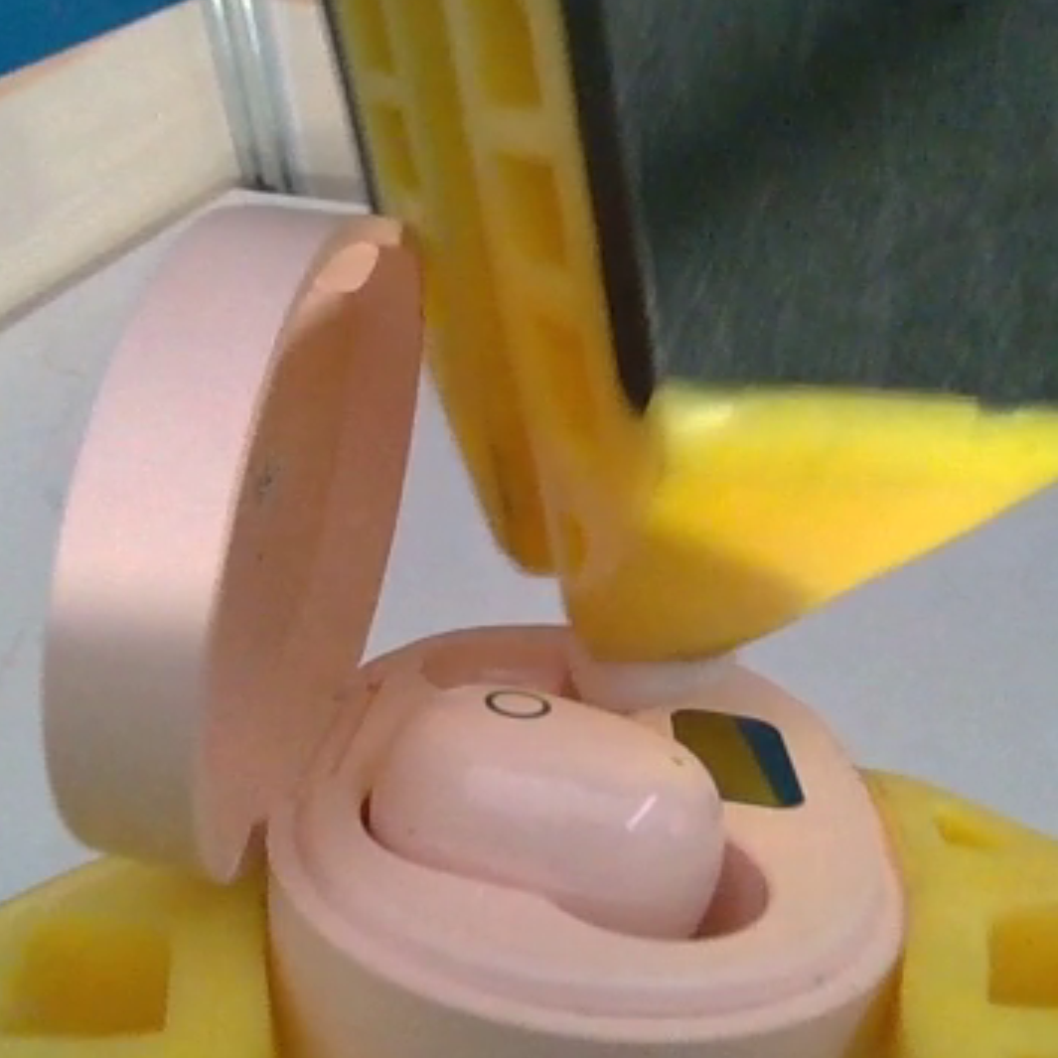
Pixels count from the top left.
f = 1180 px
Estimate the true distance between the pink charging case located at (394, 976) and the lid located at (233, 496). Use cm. My estimate is 2.5 cm.
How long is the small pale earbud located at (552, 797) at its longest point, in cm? About 2.0 cm.
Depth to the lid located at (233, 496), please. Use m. Maybe 0.052 m.
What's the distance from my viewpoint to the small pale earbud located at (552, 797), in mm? The depth is 64 mm.
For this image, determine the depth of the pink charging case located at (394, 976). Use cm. Somewhere near 5.7 cm.
